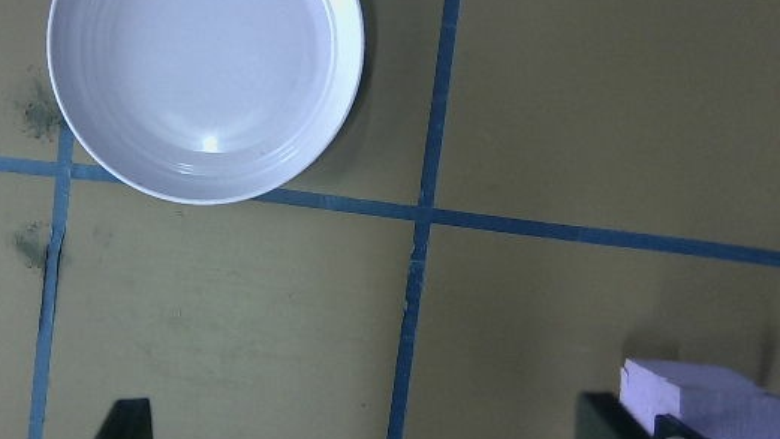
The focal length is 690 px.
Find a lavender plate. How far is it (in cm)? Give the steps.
Location: (207, 39)
Endpoints: (47, 42), (364, 42)
Size in pixels = 364 - 47 = 317 px
Physical size ≈ 19.8 cm
Depth = focal length * physical size / size in pixels = 690 * 19.8 / 317 = 43.1 cm
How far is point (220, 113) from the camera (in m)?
0.448
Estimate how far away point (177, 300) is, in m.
0.459
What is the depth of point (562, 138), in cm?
43.5
